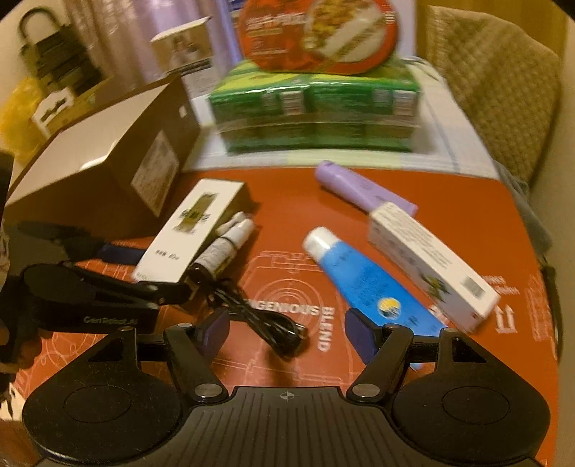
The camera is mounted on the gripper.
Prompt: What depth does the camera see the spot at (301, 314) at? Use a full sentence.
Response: Along the camera's viewing axis, the spot at (301, 314) is 21.7 centimetres out.

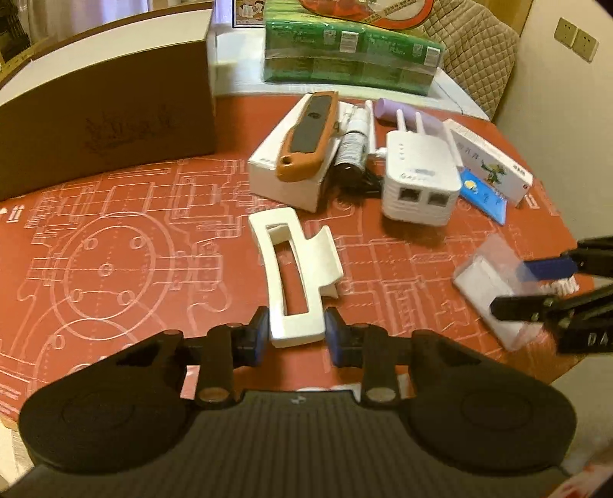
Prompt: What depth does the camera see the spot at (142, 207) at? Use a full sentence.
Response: Along the camera's viewing axis, the spot at (142, 207) is 22.2 centimetres out.

